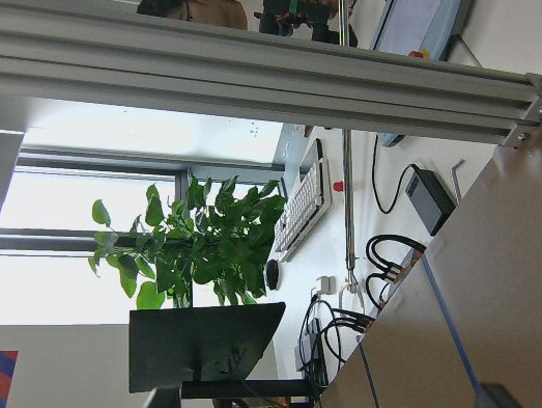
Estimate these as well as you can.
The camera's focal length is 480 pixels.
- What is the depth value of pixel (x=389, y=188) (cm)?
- 88.2 centimeters
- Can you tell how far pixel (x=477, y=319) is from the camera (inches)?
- 20.1 inches
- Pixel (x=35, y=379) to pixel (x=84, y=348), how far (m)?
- 0.268 meters
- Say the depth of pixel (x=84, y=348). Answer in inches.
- 102.4 inches
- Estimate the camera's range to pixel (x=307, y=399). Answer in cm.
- 118.4 centimeters
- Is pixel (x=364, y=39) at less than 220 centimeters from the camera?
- Yes
